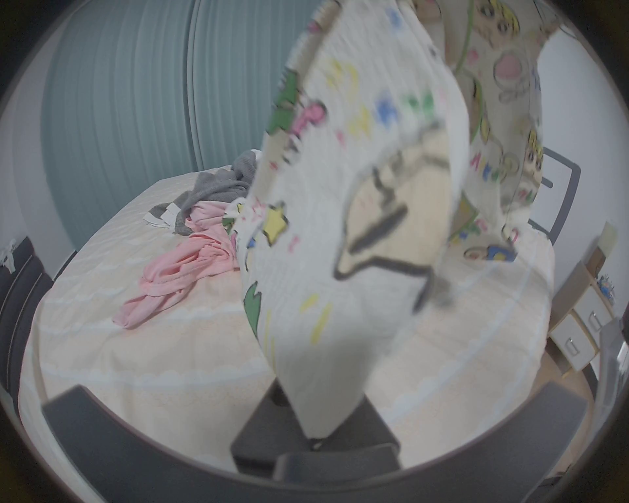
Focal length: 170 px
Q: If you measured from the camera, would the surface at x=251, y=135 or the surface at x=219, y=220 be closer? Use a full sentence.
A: Out of the surface at x=251, y=135 and the surface at x=219, y=220, closest to the camera is the surface at x=219, y=220.
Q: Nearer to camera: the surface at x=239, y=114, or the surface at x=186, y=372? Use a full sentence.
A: In the depth comparison of the surface at x=239, y=114 and the surface at x=186, y=372, the closer one is the surface at x=186, y=372.
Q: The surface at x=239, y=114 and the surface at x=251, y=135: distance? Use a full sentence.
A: As the crow flies, the surface at x=239, y=114 to the surface at x=251, y=135 is 190 millimetres.
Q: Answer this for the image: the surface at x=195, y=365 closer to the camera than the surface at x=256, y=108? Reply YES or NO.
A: YES
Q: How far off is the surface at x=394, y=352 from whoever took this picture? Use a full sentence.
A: The camera sees the surface at x=394, y=352 at a depth of 140 millimetres.
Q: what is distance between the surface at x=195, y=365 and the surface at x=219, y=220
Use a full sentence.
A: The vector from the surface at x=195, y=365 to the surface at x=219, y=220 has a length of 213 millimetres.
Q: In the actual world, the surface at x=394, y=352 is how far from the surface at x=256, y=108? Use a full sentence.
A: The distance of the surface at x=394, y=352 from the surface at x=256, y=108 is about 1596 millimetres.
